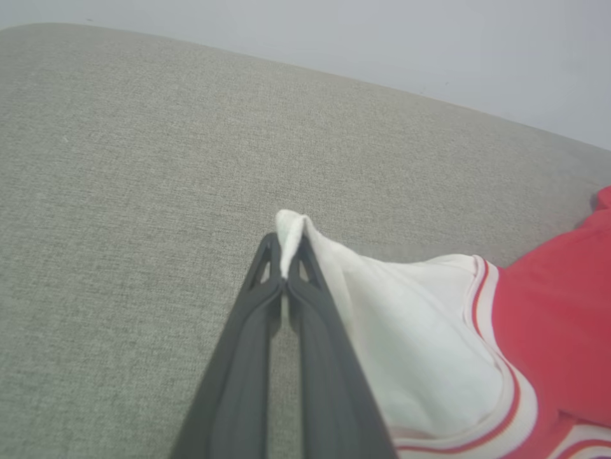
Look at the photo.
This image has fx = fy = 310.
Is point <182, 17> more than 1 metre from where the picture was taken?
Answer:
No.
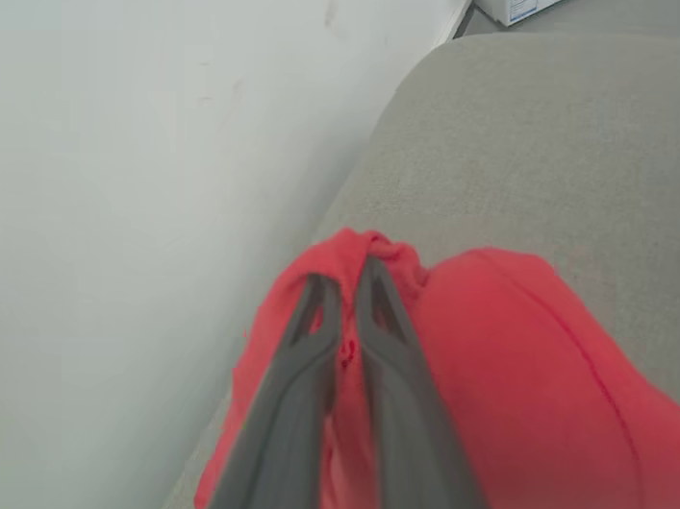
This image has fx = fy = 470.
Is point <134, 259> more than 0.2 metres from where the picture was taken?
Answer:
Yes.
